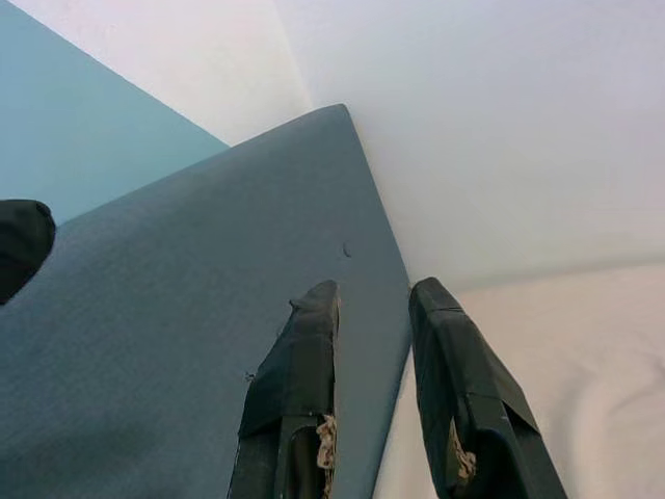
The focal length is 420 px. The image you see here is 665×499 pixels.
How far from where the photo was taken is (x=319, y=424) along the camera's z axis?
0.205 feet

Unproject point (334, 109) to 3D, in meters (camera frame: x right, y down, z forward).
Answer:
(0.005, -0.217, 0.691)

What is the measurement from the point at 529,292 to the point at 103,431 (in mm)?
742

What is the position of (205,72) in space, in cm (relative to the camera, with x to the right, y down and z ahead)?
(-19.9, -27.1, 67.3)

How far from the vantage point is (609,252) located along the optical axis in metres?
0.775

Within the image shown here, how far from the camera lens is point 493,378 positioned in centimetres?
6.8

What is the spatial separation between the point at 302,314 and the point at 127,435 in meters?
0.267

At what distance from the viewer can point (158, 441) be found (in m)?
0.303

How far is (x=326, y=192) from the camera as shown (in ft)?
1.934

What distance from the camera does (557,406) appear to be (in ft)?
1.838

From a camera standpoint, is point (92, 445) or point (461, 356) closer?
point (461, 356)

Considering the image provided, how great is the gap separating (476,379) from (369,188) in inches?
26.29

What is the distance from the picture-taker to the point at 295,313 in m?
0.084

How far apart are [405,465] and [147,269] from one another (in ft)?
1.434

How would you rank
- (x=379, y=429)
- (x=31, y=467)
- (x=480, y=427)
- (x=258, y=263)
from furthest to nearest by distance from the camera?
(x=379, y=429)
(x=258, y=263)
(x=31, y=467)
(x=480, y=427)

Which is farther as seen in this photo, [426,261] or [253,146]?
[426,261]

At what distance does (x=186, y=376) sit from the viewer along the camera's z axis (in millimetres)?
333

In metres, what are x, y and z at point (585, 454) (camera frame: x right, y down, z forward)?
(0.296, 0.246, 0.492)

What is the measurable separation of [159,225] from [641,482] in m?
0.544

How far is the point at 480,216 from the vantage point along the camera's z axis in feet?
2.666

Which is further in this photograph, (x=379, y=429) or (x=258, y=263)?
(x=379, y=429)

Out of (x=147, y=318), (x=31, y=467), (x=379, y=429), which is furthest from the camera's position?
(x=379, y=429)

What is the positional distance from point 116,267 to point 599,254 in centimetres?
80.6
